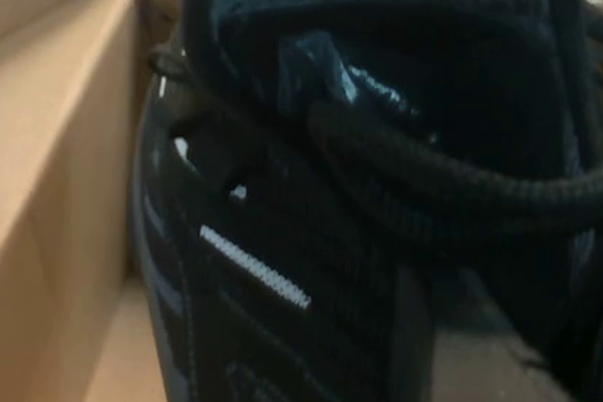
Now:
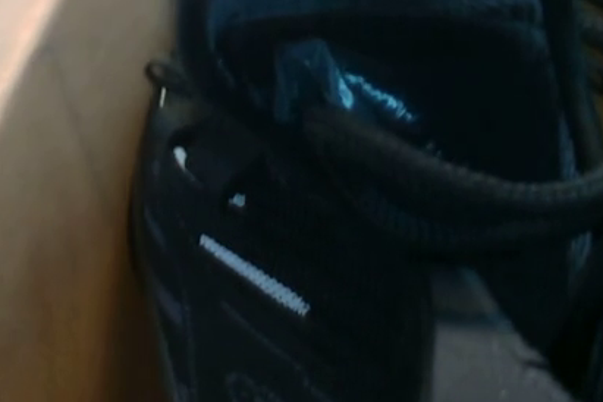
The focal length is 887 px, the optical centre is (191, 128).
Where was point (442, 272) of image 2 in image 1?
on the gripper
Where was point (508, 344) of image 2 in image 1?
on the gripper
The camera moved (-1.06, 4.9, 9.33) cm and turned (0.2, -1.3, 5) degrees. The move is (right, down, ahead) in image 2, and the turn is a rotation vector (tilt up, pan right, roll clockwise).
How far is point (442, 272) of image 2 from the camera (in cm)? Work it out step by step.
In image 1: it moves with the camera, so can't triangulate
Depth ~ 10.2 cm
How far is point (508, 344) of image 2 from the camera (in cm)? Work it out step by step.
In image 1: it moves with the camera, so can't triangulate
Depth ~ 8.6 cm
